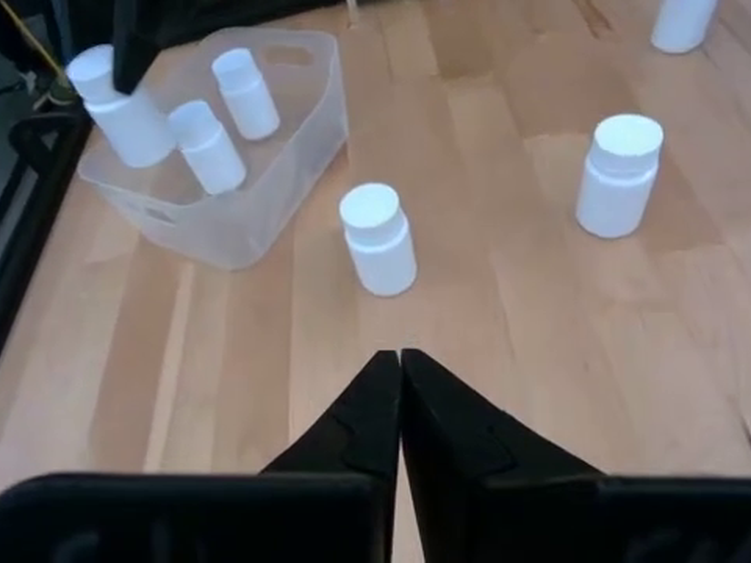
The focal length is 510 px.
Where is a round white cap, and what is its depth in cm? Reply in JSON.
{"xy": [628, 138], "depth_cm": 28.4}
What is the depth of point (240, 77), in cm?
42.4
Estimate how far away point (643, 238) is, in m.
0.324
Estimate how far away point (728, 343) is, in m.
0.275
